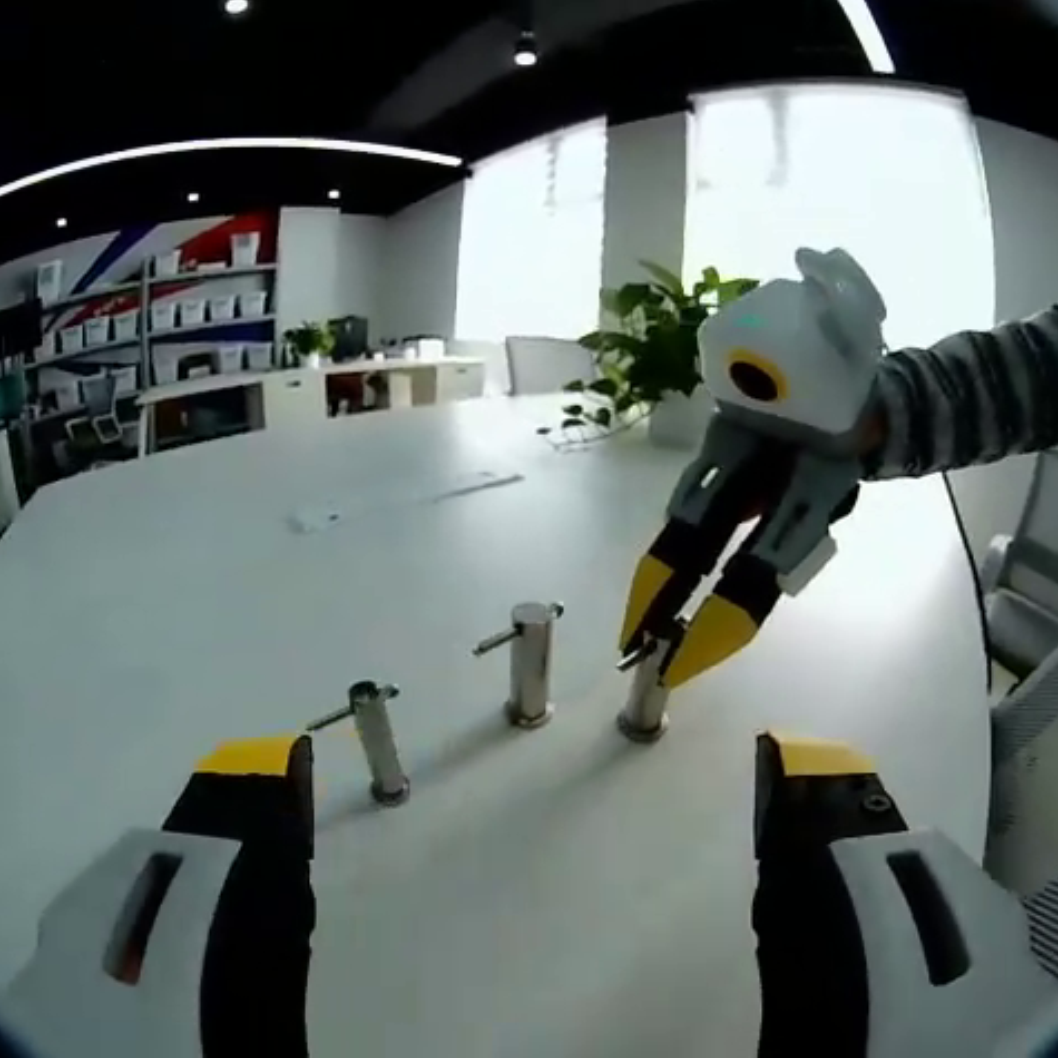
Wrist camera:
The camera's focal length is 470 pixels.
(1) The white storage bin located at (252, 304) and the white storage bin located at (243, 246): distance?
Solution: approx 27.7 in
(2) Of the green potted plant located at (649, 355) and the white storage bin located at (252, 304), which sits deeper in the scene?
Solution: The white storage bin is the farther one.
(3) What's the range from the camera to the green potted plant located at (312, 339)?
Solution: I'd say 112.2 in.
